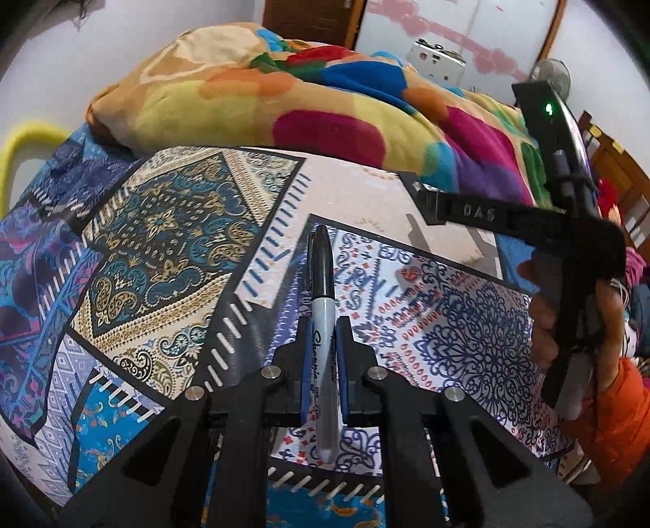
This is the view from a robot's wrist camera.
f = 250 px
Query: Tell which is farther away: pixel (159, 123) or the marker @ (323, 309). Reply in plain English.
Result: Between pixel (159, 123) and the marker @ (323, 309), the one lying at greater depth is pixel (159, 123).
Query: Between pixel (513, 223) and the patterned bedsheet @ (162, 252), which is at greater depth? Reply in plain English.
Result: Out of pixel (513, 223) and the patterned bedsheet @ (162, 252), the one further from the camera is the patterned bedsheet @ (162, 252).
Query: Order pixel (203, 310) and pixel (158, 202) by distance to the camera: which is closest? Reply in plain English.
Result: In the comparison between pixel (203, 310) and pixel (158, 202), the closer to the camera is pixel (203, 310).
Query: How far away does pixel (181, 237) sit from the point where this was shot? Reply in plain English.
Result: Along the camera's viewing axis, pixel (181, 237) is 168 millimetres out.
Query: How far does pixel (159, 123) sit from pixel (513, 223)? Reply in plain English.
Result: A straight line from pixel (513, 223) to pixel (159, 123) would be 400 millimetres long.
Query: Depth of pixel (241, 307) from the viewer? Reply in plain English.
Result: The distance from the camera to pixel (241, 307) comes out to 146 millimetres.
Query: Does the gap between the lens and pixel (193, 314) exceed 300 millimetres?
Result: No.
